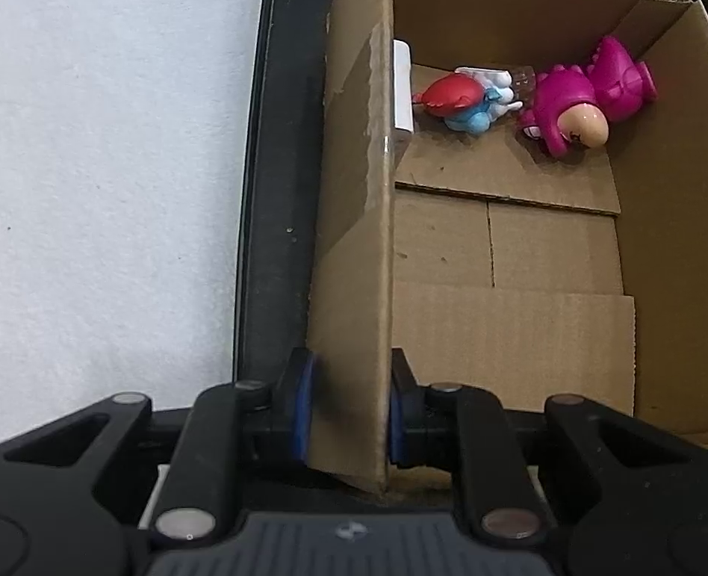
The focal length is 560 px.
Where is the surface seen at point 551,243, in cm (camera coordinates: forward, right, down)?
(24.8, 9.2, -1.9)

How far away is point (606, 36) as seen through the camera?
22.6cm

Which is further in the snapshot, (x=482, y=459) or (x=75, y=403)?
(x=75, y=403)

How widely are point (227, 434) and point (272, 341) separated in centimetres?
13.2

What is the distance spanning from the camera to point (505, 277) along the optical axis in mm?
238

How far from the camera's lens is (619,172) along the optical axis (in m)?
0.258

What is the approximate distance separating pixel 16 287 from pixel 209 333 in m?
0.083

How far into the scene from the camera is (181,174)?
8.91 inches

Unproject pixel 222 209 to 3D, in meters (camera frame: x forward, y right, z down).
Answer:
(0.227, -0.055, -0.032)

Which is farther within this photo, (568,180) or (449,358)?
(568,180)

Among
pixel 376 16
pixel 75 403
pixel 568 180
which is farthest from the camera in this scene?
pixel 568 180

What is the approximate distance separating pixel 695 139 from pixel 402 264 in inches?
5.58

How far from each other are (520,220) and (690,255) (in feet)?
0.264

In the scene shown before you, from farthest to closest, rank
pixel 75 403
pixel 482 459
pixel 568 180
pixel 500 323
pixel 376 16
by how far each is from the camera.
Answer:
1. pixel 568 180
2. pixel 500 323
3. pixel 75 403
4. pixel 376 16
5. pixel 482 459

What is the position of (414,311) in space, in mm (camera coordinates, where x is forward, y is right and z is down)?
(219, 23, 9)

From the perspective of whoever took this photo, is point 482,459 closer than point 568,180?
Yes

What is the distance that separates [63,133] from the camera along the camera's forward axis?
0.219 meters

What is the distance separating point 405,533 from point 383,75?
0.117m

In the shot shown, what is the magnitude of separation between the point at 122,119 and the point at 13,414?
13.6 centimetres

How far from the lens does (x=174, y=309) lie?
21.2cm

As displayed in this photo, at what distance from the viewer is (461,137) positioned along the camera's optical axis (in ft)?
0.812

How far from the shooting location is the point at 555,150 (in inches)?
9.54

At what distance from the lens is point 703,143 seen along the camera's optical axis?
20.1cm
